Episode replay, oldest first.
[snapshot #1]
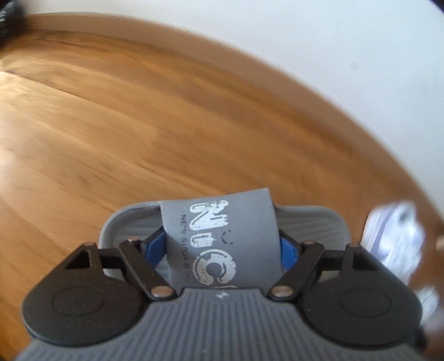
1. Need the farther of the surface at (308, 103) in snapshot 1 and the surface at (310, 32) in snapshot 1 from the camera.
the surface at (308, 103) in snapshot 1
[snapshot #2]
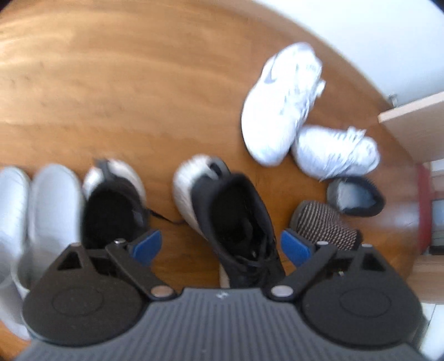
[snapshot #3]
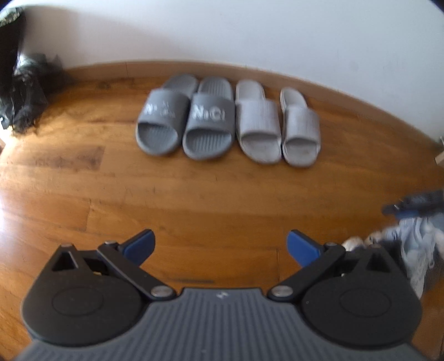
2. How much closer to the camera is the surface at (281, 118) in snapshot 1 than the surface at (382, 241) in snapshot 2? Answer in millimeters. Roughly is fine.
195 millimetres
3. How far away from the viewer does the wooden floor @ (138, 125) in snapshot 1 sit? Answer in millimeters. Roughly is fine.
243 millimetres
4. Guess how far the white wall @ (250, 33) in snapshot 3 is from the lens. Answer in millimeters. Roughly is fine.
399 millimetres
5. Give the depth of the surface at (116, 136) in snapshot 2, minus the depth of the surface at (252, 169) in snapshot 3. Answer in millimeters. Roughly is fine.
-195 millimetres
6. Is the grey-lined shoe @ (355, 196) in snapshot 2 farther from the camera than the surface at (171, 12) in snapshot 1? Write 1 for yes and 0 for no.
1
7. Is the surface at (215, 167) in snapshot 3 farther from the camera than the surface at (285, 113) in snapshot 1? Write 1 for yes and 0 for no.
1
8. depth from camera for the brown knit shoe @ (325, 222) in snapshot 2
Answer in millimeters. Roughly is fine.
298 millimetres
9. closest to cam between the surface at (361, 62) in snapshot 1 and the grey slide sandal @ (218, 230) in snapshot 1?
the grey slide sandal @ (218, 230) in snapshot 1
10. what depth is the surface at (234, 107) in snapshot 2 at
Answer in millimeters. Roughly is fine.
317 millimetres
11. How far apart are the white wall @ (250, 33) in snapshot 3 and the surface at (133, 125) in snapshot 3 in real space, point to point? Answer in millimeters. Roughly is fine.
360 millimetres
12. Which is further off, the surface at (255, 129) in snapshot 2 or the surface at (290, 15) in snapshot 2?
the surface at (290, 15) in snapshot 2
